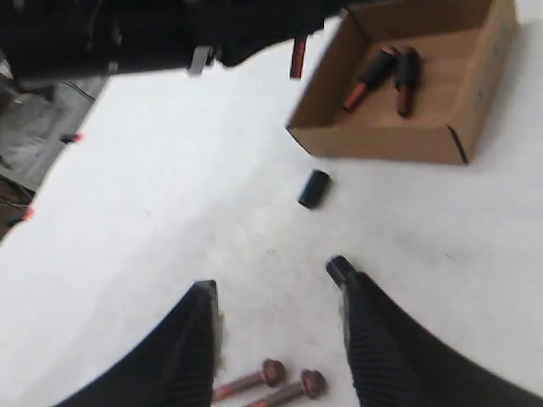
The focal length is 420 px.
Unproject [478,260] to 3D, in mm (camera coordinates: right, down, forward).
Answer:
(130, 48, 269)

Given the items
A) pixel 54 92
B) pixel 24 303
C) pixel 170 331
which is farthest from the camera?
pixel 54 92

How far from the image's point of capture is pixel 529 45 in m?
0.333

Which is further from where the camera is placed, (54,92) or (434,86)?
(54,92)

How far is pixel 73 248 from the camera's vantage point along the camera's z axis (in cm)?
55.2

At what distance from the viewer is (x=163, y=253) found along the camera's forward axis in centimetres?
44.6

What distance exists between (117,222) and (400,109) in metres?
0.364

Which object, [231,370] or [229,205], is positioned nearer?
[231,370]

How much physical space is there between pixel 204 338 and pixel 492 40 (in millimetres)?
313

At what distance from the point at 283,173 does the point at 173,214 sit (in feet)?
0.475

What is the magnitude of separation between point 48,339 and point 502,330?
1.518 ft

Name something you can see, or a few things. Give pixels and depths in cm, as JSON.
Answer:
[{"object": "bolts", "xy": [249, 381], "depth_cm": 31.3}, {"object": "sleeve", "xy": [314, 188], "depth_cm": 36.0}]

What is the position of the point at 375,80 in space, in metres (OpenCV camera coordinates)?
(0.096, -0.101, 0.400)

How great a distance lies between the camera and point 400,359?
76 mm

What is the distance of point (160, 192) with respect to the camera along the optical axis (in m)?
0.508

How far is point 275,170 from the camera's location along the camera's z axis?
420 mm

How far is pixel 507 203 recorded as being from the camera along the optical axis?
0.276m

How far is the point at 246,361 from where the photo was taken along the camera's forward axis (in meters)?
0.325
